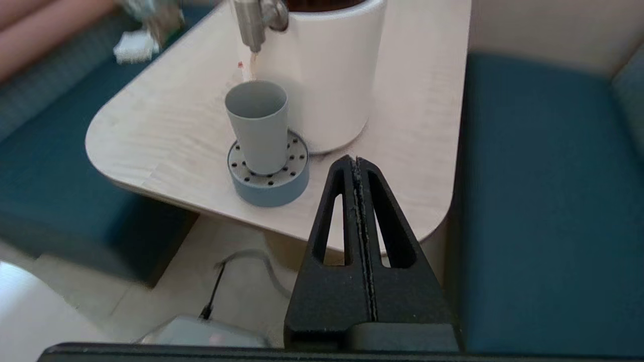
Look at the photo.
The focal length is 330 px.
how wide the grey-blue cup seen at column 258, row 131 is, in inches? It's about 2.7 in across.
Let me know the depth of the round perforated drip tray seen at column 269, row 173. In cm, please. About 46.1 cm from the camera.
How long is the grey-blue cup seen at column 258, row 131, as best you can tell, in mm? I'd guess 126 mm.
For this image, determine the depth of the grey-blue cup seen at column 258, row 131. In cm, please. Depth: 38.9 cm.
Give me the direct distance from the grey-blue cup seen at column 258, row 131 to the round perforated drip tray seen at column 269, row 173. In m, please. They're about 0.086 m apart.
